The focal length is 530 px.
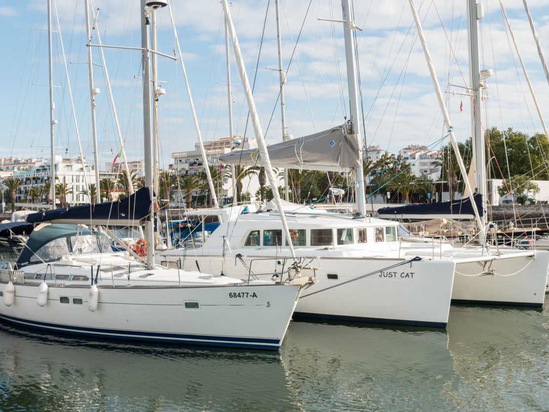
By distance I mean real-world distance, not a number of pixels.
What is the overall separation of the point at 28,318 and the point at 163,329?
389 centimetres

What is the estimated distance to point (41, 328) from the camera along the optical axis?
12.4 meters

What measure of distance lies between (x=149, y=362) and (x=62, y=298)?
114 inches

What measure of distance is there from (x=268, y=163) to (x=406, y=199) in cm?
5405

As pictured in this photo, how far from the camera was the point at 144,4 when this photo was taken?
1129 cm

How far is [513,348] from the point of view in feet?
37.0

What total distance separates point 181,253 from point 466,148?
43959 mm

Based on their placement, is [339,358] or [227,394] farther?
[339,358]

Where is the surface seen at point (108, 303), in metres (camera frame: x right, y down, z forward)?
(-3.49, 2.04, 11.09)

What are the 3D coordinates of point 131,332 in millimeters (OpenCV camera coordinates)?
(-3004, 2661, 11109)

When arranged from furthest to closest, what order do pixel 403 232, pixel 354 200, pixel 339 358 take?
pixel 403 232 > pixel 354 200 > pixel 339 358

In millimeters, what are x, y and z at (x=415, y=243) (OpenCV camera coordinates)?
(4279, 1133, 16345)

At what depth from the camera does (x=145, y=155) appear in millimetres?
11303

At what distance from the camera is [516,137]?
60112 mm

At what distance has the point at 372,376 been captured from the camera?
9.57 metres

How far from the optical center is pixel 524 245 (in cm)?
1569

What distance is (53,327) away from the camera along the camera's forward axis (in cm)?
1205

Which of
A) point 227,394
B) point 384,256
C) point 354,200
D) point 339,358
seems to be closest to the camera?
point 227,394

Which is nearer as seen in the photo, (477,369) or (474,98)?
(477,369)

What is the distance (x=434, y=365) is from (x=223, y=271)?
19.4 ft

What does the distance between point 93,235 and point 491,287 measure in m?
11.1

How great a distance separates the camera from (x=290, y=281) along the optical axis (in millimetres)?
10543

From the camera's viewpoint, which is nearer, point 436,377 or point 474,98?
point 436,377
